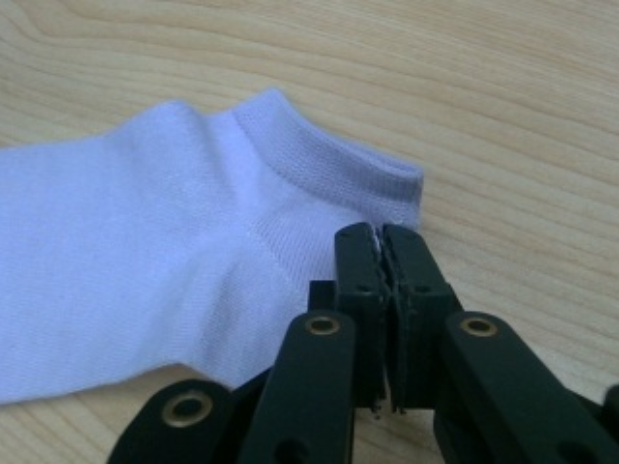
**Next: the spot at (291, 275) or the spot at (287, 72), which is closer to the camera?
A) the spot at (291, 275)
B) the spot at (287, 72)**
A) the spot at (291, 275)

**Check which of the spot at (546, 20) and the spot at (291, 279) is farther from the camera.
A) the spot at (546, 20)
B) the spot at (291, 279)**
A) the spot at (546, 20)

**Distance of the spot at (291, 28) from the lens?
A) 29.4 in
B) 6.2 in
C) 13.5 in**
B) 6.2 in

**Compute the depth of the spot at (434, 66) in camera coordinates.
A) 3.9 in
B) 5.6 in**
B) 5.6 in

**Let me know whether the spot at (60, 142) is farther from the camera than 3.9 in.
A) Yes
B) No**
A) Yes

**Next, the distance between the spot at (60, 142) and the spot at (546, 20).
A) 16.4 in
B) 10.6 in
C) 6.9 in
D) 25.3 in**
C) 6.9 in

